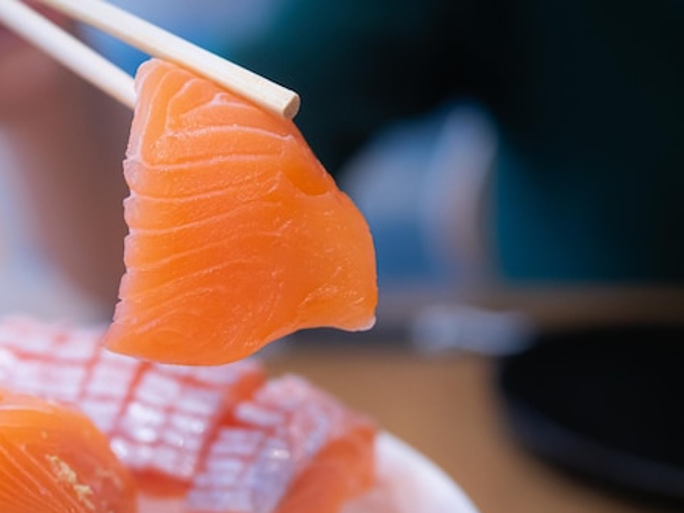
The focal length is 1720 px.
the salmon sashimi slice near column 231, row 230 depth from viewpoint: 30.8 centimetres.
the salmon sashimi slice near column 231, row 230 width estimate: 4.2 centimetres.
